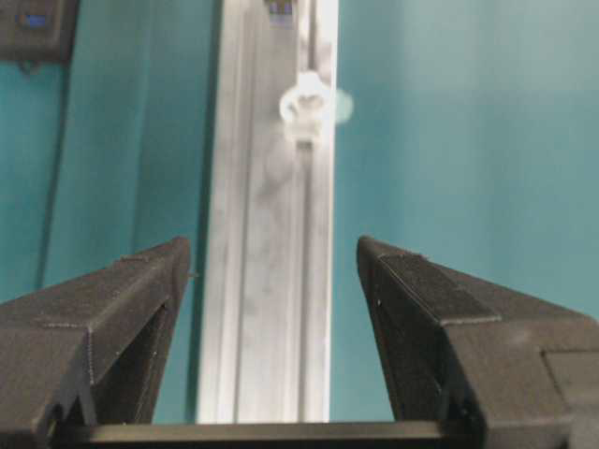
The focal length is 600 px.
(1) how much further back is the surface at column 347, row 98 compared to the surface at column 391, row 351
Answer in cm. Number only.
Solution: 19.3
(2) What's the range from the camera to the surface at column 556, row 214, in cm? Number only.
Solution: 31.4
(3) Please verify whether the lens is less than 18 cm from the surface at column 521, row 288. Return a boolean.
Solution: False
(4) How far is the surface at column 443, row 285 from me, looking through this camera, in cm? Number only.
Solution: 10.6
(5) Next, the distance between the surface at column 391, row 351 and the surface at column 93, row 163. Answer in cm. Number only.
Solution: 23.2
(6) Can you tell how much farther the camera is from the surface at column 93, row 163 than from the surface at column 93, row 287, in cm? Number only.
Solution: 21.4
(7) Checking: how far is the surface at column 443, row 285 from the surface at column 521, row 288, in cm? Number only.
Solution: 22.0
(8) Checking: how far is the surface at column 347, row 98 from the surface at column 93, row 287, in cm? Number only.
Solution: 24.6
